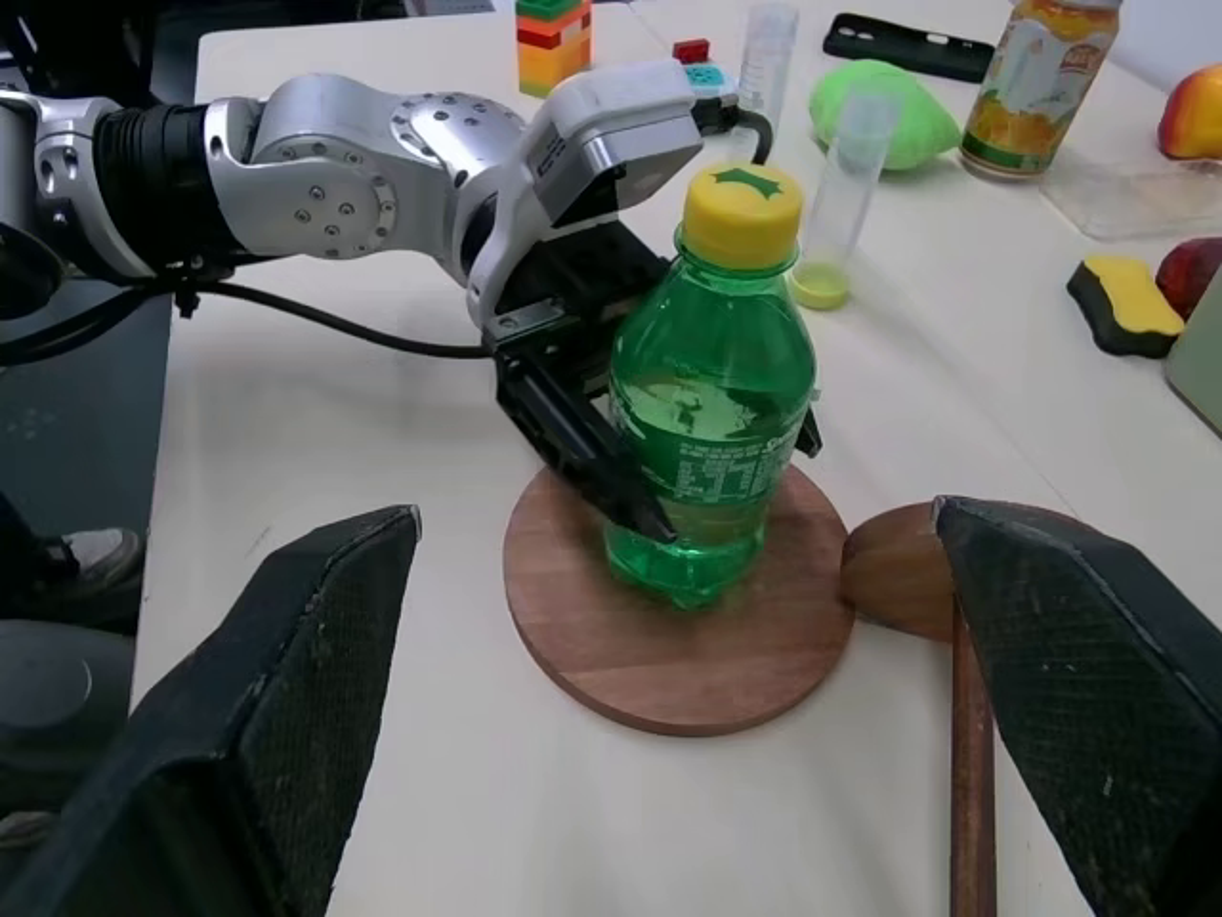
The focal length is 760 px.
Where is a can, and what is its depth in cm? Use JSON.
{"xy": [1054, 46], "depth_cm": 46.5}
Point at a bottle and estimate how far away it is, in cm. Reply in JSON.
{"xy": [711, 362], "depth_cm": 20.2}
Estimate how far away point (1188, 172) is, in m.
0.549
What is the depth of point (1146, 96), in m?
0.634
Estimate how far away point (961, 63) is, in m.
0.645
